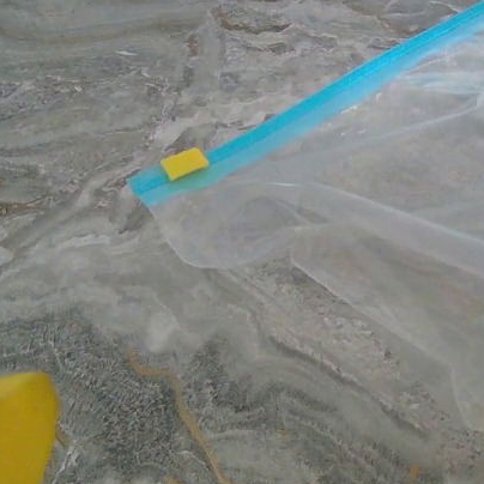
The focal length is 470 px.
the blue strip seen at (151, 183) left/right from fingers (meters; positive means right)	-0.06
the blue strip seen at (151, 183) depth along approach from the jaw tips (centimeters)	13
